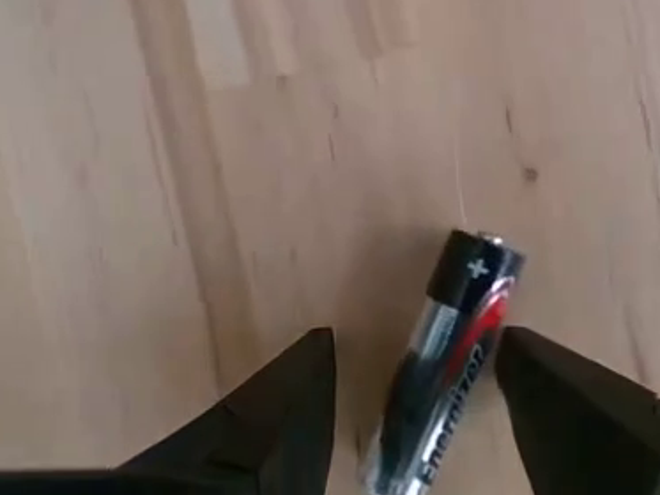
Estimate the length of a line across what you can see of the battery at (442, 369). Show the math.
Actual size ≈ 1.2 cm
Edges: (405, 356), (473, 381)
Size in pixels = √((473 - 405)² + (381 - 356)²) = 72 px
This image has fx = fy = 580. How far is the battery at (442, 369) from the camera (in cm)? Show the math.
Distance from the camera = focal length × actual size / size in pixels = 580 × 1.2 / 72 = 9.7 cm
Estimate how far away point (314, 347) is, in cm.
9.4
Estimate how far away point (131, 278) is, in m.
0.10
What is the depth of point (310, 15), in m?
0.10
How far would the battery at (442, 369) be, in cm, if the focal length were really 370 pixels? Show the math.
Distance from the camera = focal length × actual size / size in pixels = 370 × 1.2 / 72 = 6.2 cm
